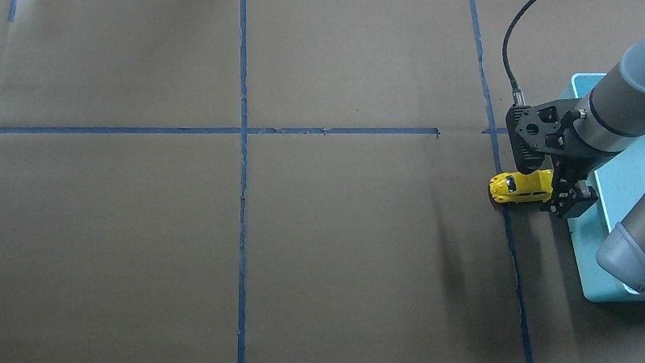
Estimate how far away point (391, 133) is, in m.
0.899
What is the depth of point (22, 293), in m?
0.800
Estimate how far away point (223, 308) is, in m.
0.798
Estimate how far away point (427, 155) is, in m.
0.889
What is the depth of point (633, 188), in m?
0.861
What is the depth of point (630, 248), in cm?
56.5
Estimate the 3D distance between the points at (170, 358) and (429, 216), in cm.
43.1
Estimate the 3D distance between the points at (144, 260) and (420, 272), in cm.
40.2
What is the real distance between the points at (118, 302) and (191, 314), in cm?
10.6
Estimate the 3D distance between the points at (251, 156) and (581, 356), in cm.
55.2
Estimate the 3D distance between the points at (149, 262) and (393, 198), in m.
0.379
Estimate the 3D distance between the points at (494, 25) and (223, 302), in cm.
66.0
